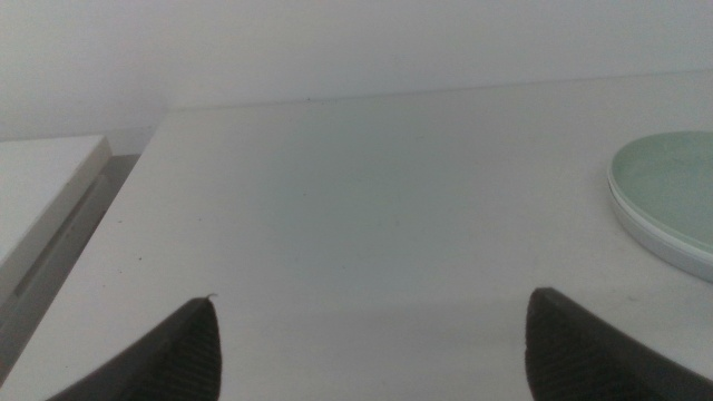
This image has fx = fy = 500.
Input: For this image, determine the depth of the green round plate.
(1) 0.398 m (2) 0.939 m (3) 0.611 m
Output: 1
